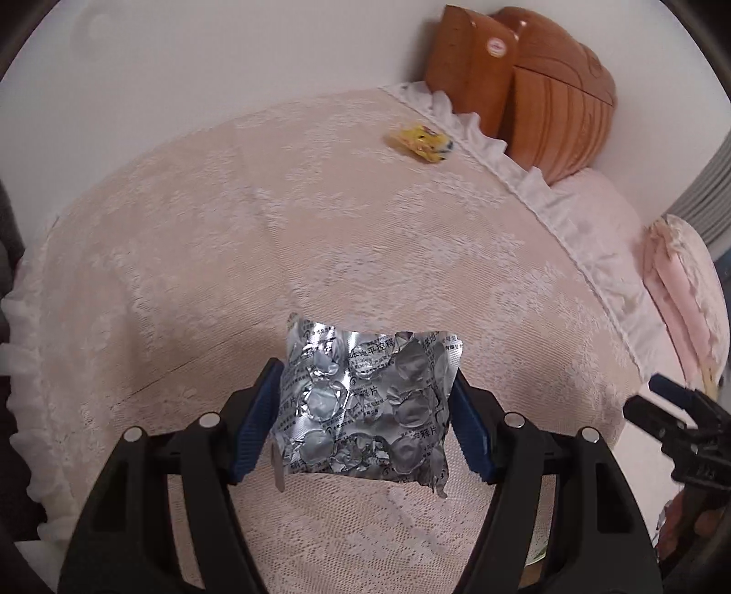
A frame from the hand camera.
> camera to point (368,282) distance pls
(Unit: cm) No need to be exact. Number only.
21
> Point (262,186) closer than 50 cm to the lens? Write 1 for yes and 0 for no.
1
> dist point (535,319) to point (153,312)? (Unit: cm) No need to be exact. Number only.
32
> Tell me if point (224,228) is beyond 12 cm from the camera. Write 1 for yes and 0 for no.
1
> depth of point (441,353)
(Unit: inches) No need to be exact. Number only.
4
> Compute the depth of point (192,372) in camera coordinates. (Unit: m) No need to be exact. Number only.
0.17
